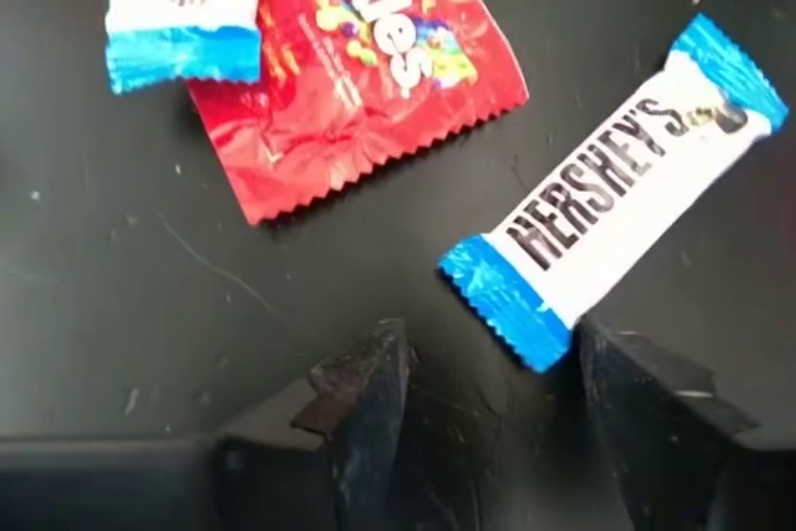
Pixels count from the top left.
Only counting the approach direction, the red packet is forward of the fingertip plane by three centimetres.
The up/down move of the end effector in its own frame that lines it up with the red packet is six centimetres up.
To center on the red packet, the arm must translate left.
